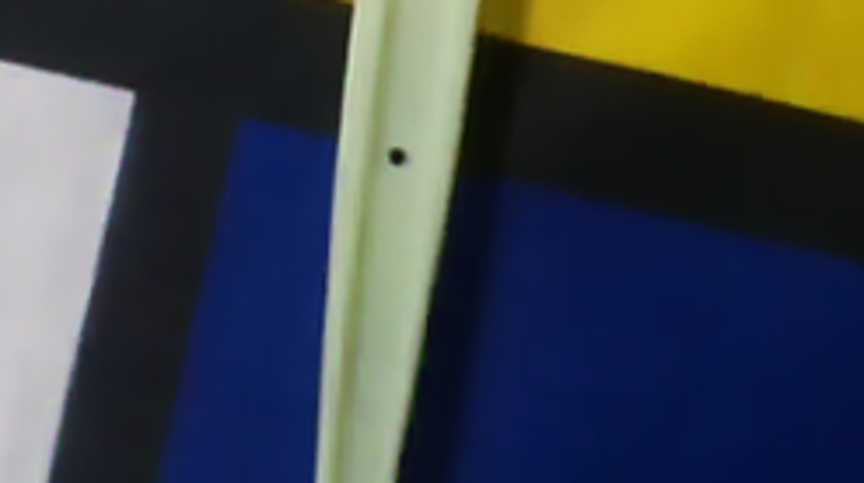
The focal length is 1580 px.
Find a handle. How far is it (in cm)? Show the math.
Pixel: (397, 141)
Endpoints: (333, 214), (445, 226)
Size in the image = √((445 − 333)² + (226 − 214)²) = 113 px
True size ≈ 2.1 cm
Depth = focal length × true size / size in the image = 1580 × 2.1 / 113 = 29.4 cm
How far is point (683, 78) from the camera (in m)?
0.302
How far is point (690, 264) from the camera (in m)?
0.302
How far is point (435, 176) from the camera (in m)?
0.297
